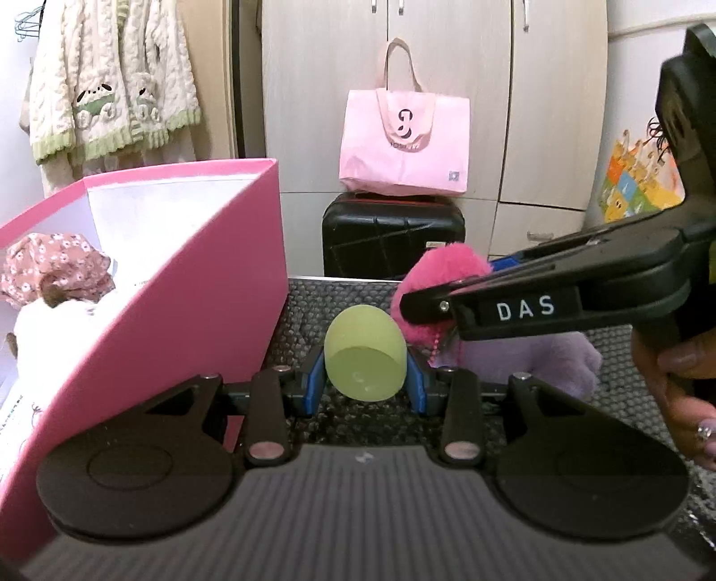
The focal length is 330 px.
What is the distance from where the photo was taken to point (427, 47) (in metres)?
0.733

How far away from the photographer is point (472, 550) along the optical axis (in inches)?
1.30

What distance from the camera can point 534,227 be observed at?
99.2cm

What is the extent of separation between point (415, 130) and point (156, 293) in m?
0.789

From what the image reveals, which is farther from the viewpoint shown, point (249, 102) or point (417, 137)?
point (249, 102)

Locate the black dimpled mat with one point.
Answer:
(627,335)

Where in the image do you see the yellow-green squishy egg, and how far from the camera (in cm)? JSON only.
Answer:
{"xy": [365, 362], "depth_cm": 12.7}

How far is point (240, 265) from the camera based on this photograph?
164 millimetres

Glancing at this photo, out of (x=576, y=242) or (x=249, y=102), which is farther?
(x=249, y=102)

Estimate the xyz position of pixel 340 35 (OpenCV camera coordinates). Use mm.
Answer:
(-56, -650, 730)

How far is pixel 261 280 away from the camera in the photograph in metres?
0.200

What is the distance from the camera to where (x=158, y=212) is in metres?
0.237

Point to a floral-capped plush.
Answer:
[54, 272]

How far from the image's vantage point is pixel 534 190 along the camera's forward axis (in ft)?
3.031

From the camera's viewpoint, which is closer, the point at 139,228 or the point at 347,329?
the point at 347,329

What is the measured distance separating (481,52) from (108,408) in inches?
39.69

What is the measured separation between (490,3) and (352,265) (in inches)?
33.27

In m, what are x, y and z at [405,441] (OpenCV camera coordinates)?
(0.023, 0.088, 0.161)

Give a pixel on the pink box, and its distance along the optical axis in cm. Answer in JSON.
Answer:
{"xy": [188, 313], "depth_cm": 11.1}

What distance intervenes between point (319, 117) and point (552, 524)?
967 mm

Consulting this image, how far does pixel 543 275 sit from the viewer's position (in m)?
0.088
